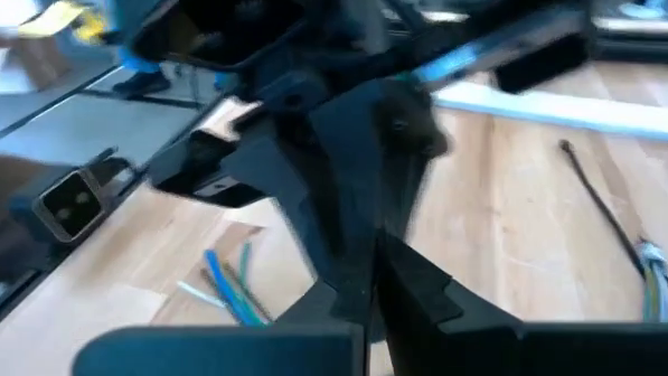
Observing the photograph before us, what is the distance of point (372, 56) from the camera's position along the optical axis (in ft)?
0.410

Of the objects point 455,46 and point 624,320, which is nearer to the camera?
point 455,46

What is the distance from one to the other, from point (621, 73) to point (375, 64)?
0.491 metres

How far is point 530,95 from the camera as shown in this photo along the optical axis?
1.347 ft

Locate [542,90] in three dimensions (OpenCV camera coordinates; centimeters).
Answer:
(24.8, -11.7, 42.7)

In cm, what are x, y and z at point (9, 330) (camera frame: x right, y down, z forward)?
(-20.7, 9.1, 23.2)

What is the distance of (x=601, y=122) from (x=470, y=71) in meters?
0.322

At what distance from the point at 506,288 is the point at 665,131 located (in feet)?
0.862

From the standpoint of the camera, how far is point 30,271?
0.873ft

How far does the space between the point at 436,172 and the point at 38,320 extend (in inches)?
12.45

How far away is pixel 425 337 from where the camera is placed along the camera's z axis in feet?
0.200

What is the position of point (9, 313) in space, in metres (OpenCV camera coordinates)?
(-0.215, 0.083, 0.241)

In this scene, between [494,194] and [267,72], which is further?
[494,194]

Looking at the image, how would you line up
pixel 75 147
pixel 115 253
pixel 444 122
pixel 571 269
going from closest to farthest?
pixel 571 269, pixel 115 253, pixel 444 122, pixel 75 147

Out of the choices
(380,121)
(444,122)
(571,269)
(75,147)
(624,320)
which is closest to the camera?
(380,121)

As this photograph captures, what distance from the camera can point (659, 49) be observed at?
0.458 meters

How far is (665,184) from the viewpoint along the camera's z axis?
0.299 m

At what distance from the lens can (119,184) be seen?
337 millimetres

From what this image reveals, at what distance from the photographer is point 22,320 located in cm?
23.7

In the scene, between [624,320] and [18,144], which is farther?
[18,144]

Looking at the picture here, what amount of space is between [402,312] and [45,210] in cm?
28.4

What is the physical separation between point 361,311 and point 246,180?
92 mm

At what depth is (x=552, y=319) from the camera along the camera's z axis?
0.217 m
